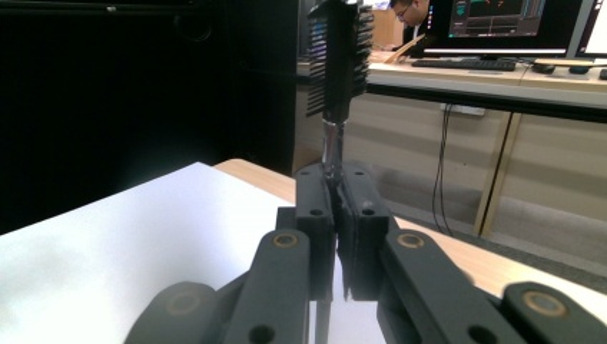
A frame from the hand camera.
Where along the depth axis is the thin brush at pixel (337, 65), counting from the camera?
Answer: Roughly 84 millimeters.
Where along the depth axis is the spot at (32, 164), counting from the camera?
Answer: Roughly 898 millimeters.
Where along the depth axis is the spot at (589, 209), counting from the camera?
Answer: Roughly 1190 millimeters.
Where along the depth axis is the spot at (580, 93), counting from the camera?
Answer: Roughly 1054 millimeters.
